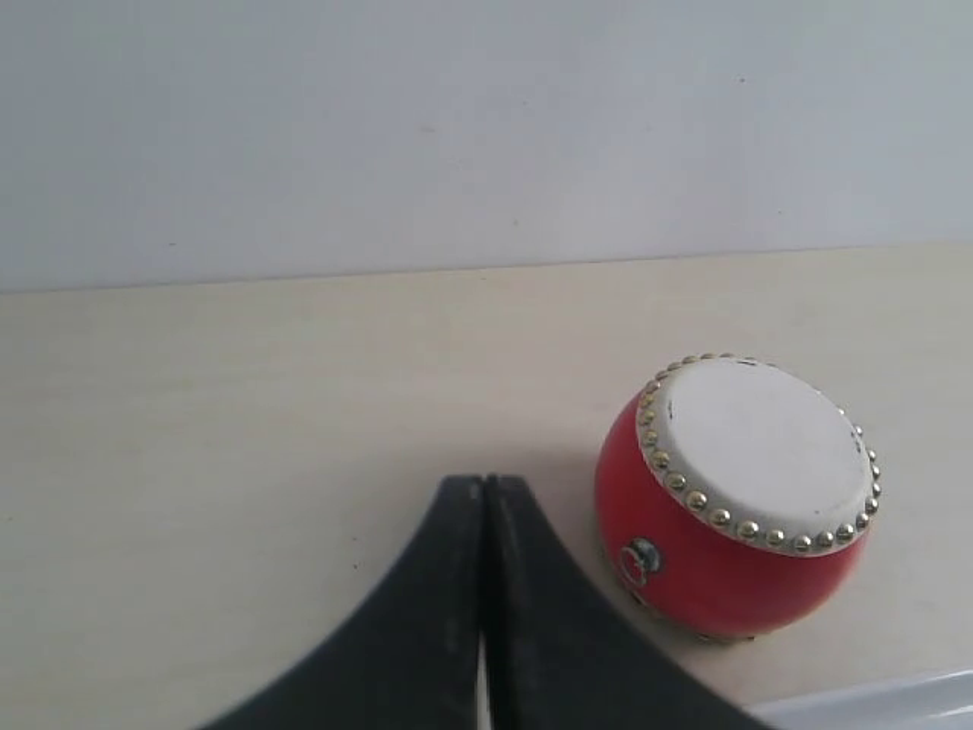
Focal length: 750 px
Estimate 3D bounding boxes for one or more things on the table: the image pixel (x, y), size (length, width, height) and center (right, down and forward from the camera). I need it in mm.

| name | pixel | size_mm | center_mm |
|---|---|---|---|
| red toy drum | [733, 498] | [129, 121, 108] | [126, 77, 427] |

